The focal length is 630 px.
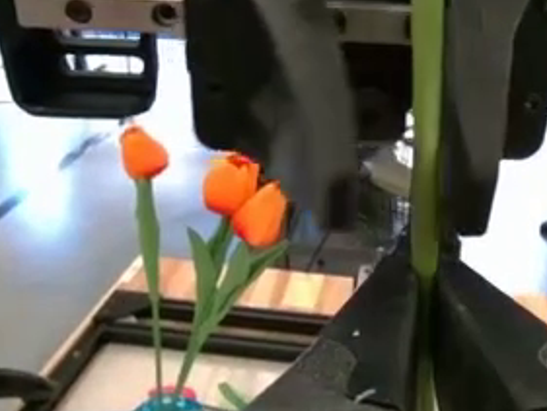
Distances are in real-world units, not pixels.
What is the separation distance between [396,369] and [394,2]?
105 millimetres

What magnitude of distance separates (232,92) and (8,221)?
2.964 metres

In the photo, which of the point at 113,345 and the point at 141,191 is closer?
the point at 141,191

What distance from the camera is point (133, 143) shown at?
50.9 cm

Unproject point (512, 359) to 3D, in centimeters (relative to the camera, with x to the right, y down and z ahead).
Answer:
(2.6, 1.7, 6.7)

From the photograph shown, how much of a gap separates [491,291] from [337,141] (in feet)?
0.103

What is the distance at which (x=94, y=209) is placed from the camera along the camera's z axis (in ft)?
9.833

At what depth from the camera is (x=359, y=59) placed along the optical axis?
159 mm

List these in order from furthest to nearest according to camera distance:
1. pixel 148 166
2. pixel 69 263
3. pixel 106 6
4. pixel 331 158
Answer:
pixel 69 263 > pixel 148 166 > pixel 106 6 > pixel 331 158

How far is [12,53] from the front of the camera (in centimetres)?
15.9

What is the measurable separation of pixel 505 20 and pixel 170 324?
70.8cm

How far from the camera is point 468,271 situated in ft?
0.312

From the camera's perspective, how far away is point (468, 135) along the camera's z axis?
3.92 inches

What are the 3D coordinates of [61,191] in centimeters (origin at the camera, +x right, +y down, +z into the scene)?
(-98.8, -6.9, 315.9)

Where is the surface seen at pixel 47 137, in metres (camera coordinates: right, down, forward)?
(-1.256, -0.390, 3.765)

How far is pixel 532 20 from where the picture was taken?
12.4 cm

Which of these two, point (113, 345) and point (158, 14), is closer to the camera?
point (158, 14)

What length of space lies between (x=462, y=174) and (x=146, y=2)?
0.294ft

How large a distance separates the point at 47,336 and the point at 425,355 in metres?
2.253

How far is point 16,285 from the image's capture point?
245.9 centimetres

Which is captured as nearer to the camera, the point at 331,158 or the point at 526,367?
the point at 526,367

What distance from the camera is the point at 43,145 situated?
367.4 cm

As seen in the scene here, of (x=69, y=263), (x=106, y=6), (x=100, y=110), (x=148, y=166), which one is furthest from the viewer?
(x=69, y=263)
